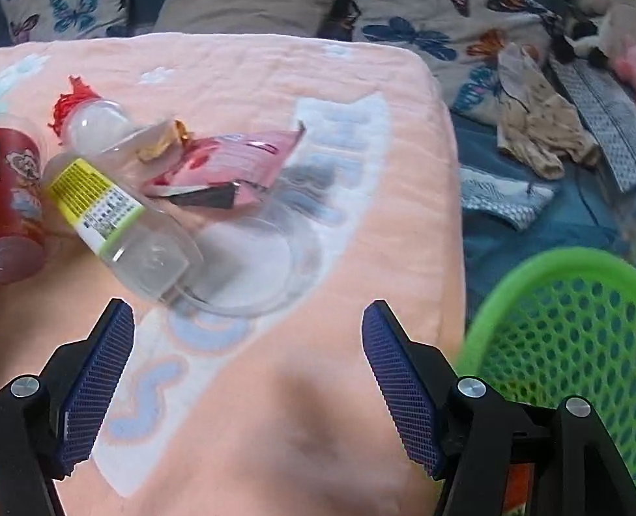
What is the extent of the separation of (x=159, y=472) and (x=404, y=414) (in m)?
0.151

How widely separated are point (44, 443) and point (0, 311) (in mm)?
229

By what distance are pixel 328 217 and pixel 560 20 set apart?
1.139m

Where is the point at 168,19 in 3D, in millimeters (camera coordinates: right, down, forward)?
(-424, -703, 972)

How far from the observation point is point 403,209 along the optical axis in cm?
30.1

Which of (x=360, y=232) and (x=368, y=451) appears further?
(x=360, y=232)

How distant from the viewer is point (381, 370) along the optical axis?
111 millimetres

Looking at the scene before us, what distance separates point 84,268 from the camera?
0.808 ft

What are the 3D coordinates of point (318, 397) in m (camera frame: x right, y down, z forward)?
(0.003, 0.077, 0.213)

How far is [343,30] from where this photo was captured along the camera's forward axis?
3.238 ft

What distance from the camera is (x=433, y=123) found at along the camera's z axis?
1.222 feet

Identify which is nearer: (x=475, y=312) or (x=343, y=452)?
(x=343, y=452)

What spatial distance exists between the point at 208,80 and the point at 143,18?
39.03 inches

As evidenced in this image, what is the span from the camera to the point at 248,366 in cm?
22.1

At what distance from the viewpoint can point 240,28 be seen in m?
0.926

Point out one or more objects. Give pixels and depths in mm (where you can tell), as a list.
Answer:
- pink wrapper [238, 164]: 248 mm
- green basket [590, 369]
- clear bottle [121, 219]
- red cup [0, 200]: 202 mm

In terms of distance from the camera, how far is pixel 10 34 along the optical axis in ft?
3.279
